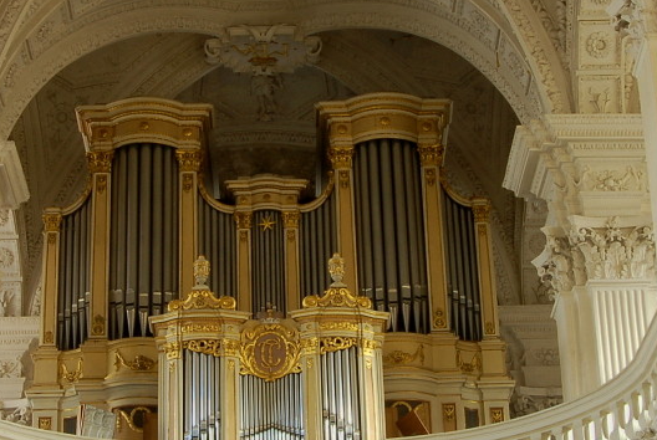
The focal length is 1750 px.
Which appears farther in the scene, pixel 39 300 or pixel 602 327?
pixel 39 300

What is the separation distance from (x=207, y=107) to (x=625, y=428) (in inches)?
308

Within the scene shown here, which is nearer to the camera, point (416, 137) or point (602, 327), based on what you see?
point (602, 327)

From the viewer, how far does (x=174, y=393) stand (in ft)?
51.6

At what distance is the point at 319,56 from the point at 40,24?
4.69m

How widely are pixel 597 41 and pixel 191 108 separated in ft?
16.2

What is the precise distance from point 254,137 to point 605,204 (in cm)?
737

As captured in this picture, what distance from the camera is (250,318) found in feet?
54.4

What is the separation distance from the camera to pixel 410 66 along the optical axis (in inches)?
867

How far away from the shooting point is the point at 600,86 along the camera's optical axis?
1737 centimetres

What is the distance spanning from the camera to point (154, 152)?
19.8 metres

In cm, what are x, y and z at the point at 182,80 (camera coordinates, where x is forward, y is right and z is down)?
(2203, -185, -177)

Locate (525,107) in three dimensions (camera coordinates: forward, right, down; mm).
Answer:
(18379, 2063, -1180)

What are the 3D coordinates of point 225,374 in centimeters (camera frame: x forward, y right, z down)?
(1579, -93, 140)

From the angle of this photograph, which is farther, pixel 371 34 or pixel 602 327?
pixel 371 34

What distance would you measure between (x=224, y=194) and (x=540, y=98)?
14.9ft

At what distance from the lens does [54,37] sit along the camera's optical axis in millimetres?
18926

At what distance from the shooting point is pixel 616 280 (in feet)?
55.1

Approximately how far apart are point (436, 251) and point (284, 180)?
202 centimetres

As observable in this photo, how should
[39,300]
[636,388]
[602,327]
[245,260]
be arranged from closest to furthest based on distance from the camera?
[636,388] → [602,327] → [245,260] → [39,300]

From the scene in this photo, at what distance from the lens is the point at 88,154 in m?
19.8

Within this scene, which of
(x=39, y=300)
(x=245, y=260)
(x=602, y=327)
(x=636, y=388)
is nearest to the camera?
(x=636, y=388)

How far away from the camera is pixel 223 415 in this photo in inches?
615
